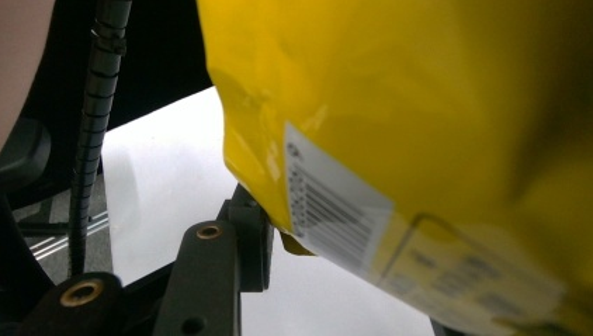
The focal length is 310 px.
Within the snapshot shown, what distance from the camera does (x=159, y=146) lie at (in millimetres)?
333

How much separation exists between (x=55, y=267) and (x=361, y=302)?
49.32 inches

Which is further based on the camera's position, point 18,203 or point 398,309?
point 18,203

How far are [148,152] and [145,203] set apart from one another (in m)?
0.071

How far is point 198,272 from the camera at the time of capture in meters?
0.064

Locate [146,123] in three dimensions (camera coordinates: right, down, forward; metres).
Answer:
(-0.181, -0.054, 0.367)

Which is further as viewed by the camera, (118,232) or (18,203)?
(18,203)

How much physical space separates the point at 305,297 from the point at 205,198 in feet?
0.417

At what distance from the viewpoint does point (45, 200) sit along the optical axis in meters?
1.269

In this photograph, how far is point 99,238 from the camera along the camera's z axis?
112.7 centimetres

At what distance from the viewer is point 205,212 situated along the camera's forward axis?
0.263 metres

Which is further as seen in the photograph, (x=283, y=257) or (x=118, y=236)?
(x=118, y=236)

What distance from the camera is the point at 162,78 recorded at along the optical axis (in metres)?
0.857

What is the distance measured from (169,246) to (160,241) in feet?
0.036

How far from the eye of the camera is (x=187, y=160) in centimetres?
31.0

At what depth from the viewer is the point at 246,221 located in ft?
0.273

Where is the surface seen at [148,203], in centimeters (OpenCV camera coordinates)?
(-13.8, 3.3, 28.4)

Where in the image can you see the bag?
(422, 104)
